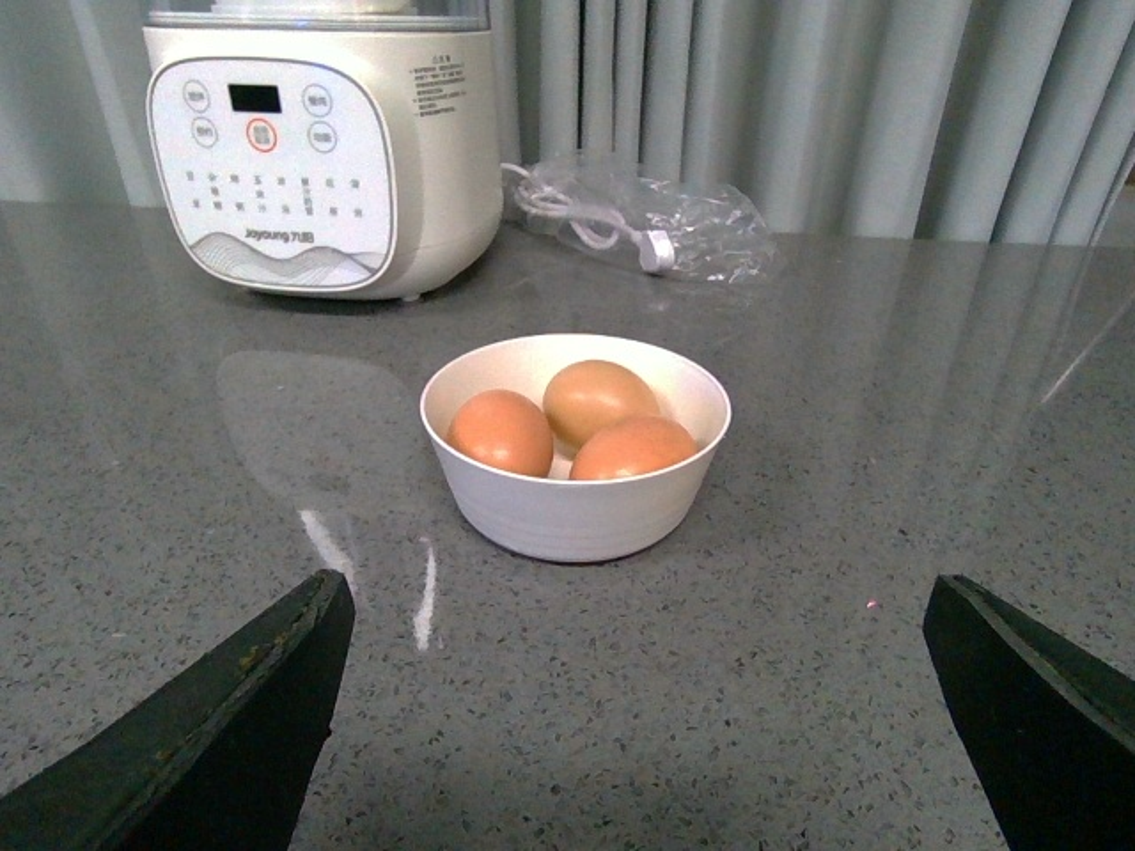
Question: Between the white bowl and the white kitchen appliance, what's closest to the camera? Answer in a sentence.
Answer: It's the white bowl.

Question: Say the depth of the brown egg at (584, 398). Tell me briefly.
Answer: Looks like 11.4 inches.

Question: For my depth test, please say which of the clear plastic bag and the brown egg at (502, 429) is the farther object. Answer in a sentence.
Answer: I'd go with the clear plastic bag.

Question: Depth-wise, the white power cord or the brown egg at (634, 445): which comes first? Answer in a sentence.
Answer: The brown egg is closer to the camera.

